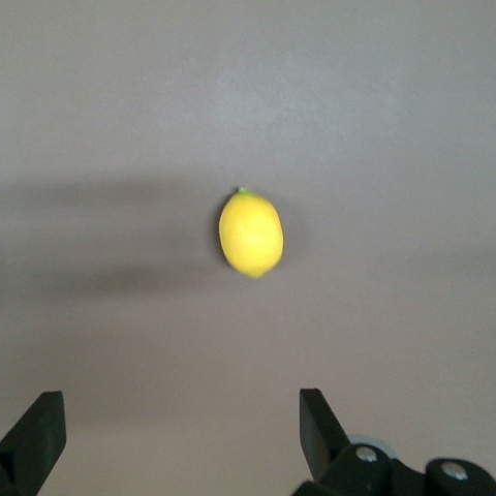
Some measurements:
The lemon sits 245 mm from the gripper's fingertips.
